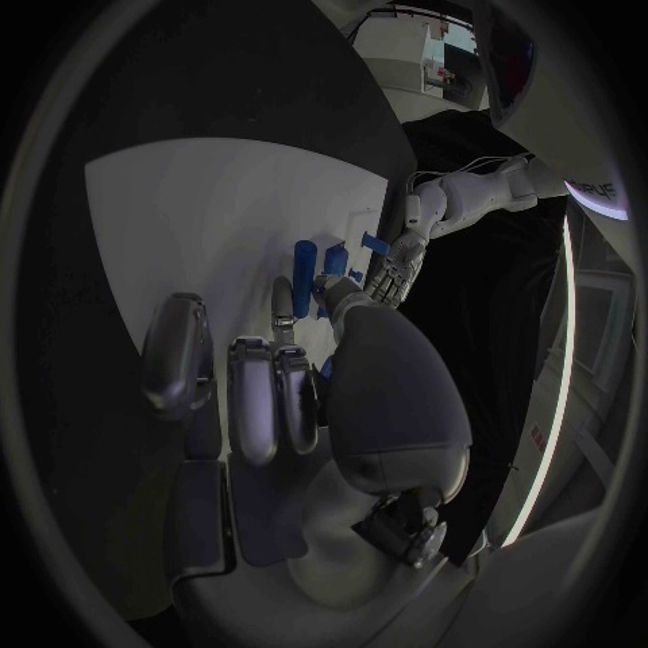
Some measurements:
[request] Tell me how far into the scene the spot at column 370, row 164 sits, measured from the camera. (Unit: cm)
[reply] Somewhere near 21 centimetres.
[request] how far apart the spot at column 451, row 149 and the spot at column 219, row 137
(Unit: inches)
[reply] Best guess: 58 inches.
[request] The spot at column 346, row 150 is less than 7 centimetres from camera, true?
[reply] No.
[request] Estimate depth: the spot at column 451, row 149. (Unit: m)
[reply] 0.80 metres or so.
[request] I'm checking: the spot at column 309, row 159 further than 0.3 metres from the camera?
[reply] No.
